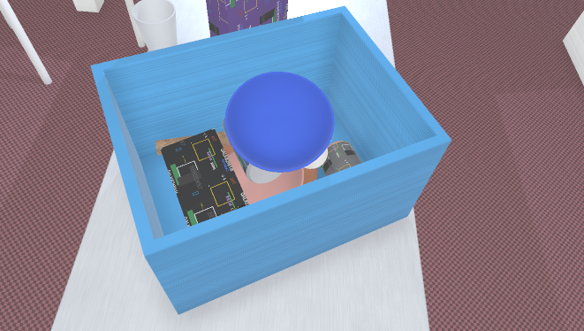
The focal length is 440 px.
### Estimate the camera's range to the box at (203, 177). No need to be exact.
575 millimeters.

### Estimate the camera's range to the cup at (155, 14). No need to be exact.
910 millimeters.

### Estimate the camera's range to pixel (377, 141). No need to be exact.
733 millimeters.

